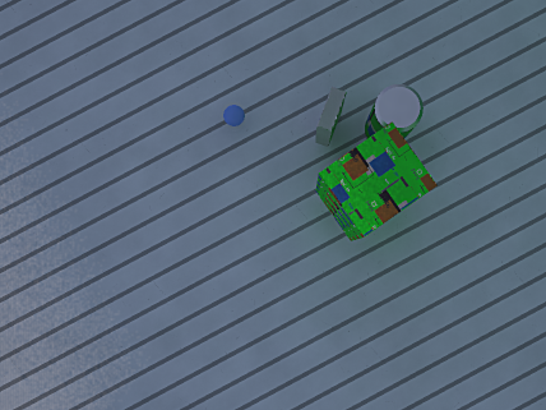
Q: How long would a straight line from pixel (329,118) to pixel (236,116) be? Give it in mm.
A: ~144 mm.
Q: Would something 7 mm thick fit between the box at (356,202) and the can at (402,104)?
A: No.
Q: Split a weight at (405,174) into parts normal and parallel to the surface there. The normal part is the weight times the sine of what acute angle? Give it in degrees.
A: ~90 degrees.
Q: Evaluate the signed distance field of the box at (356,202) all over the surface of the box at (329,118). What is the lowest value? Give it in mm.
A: ~37 mm.
